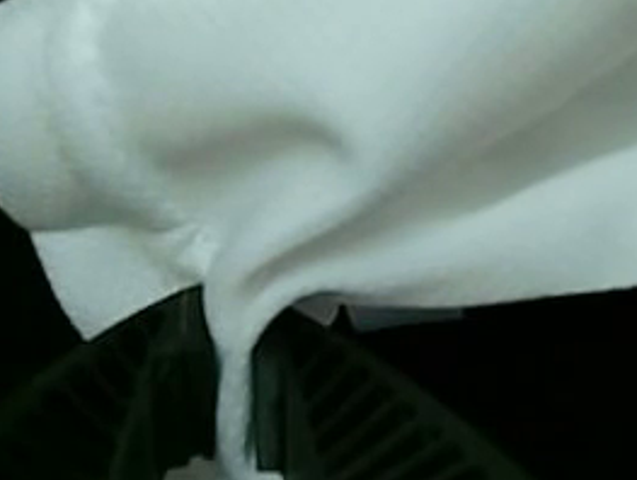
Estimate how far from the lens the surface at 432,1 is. about 129 mm
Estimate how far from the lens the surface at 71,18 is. about 137 mm
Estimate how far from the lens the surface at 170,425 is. about 129 mm
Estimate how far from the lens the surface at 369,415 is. about 120 mm
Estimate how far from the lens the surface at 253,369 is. about 142 mm
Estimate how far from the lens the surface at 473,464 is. about 110 mm
